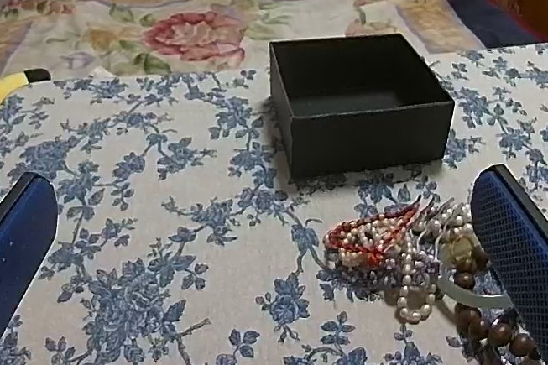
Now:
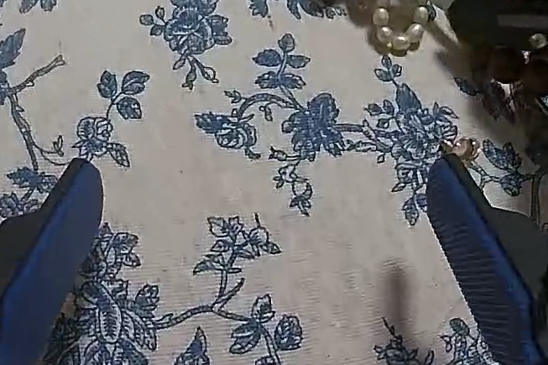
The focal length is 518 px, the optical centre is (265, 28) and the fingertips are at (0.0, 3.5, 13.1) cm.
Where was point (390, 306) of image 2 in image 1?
out of view
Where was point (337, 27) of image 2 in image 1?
[376, 306]
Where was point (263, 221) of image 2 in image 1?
out of view
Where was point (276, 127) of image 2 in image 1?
out of view
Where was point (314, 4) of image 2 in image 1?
[363, 292]
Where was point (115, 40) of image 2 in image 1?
[240, 312]
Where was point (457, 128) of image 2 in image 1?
out of view
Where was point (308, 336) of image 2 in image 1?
out of view
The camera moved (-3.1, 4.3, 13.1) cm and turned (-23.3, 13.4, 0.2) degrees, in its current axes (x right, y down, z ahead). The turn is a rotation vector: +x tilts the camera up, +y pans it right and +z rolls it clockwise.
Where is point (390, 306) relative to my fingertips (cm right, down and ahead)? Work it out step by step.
Same point in image 1: out of view, so can't triangulate
Estimated depth ≈ 12.1 cm
Right of the camera ≈ 3.3 cm
Down from the camera ≈ 7.4 cm
From the fingertips = (right, down, depth) - fingertips = (3.3, 7.4, 12.1) - (0.0, 3.5, 13.1) = (3.3, 3.9, -1.0) cm
Between the fingers? no
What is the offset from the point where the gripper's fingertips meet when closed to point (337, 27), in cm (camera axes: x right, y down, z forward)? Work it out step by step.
Same point in image 1: (376, 306)
Lens distortion: too large to triangulate
Estimated depth ≈ 19.0 cm
Right of the camera = (x - centre x) * depth / focal length = (337 - 265) * 19.0 / 518 = 2.6 cm
Down from the camera = (y - centre y) * depth / focal length = (27 - 28) * 19.0 / 518 = 0.0 cm
From the fingertips = (right, down, depth) - fingertips = (2.6, 0.0, 19.0) - (0.0, 3.5, 13.1) = (2.6, -3.5, 5.9) cm
Between the fingers? no
